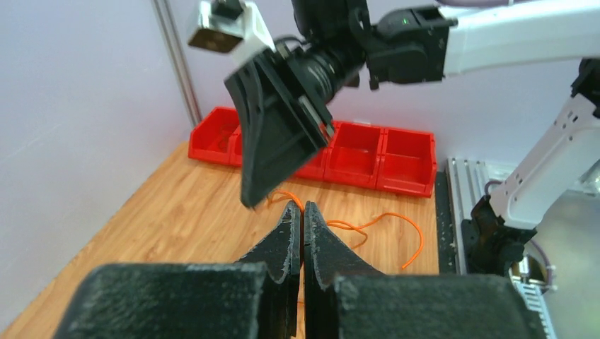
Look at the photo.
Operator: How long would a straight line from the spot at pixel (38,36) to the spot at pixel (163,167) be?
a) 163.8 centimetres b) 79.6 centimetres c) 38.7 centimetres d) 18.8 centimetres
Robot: c
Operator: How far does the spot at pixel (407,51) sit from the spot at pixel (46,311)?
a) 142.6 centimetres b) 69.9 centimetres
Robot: b
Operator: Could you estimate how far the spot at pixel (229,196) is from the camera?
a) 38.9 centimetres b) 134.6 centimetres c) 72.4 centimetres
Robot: c
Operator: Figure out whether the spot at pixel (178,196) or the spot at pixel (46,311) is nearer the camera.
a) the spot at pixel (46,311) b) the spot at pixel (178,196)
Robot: a
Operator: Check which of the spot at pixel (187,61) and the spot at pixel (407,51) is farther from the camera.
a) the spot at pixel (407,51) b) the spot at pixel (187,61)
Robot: b
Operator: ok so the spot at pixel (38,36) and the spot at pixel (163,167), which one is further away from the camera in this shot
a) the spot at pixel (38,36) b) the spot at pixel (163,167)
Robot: b
